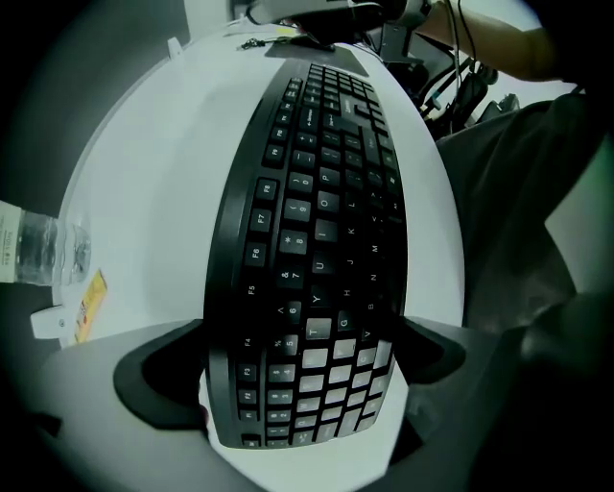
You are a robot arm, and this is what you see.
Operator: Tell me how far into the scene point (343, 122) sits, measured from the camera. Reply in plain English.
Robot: I'd say 0.116 metres.
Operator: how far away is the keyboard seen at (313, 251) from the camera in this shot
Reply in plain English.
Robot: That's 0.096 metres.
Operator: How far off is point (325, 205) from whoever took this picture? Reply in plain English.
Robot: Around 0.101 metres.
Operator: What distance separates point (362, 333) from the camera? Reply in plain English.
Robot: That's 0.094 metres.
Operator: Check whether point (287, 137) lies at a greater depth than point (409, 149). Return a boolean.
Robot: False
